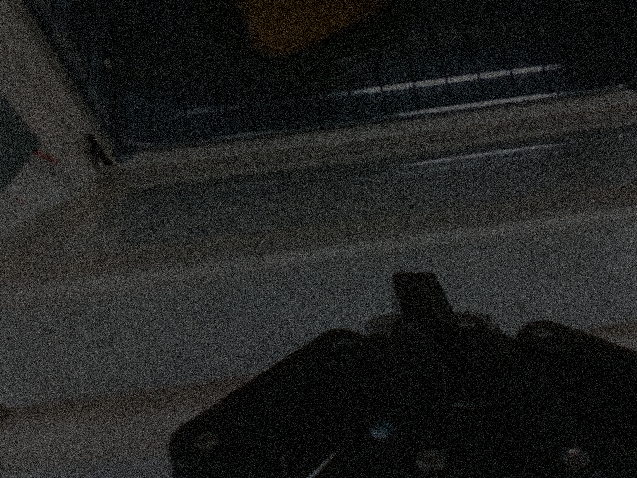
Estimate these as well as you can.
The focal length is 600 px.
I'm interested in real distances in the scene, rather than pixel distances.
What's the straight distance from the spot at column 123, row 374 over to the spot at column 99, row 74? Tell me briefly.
The distance is about 19.2 centimetres.

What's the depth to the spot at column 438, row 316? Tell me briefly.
Estimated at 15.5 centimetres.

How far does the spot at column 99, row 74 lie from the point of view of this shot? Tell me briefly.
Looks like 39.1 centimetres.

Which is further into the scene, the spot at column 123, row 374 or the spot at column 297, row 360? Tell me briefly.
The spot at column 123, row 374 sits farther back.

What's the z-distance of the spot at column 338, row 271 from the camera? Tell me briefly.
The spot at column 338, row 271 sits about 38.8 centimetres away.

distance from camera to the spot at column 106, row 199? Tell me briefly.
I'd estimate 39.2 centimetres.

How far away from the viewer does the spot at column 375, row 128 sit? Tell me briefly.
I'd estimate 40.2 centimetres.

